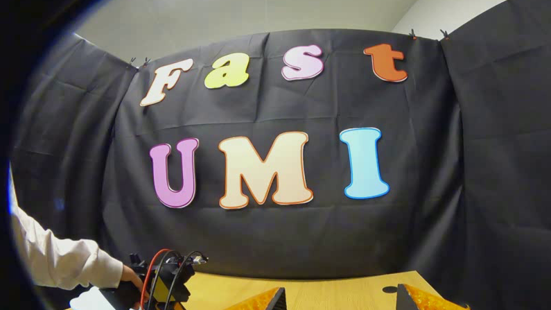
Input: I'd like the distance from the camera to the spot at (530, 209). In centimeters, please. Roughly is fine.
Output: 33 cm.
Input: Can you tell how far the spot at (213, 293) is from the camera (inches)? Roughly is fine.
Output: 26 in.
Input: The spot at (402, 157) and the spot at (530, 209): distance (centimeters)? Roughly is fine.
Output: 56 cm.
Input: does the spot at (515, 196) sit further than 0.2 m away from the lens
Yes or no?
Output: Yes.
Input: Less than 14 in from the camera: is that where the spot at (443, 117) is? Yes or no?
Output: No.
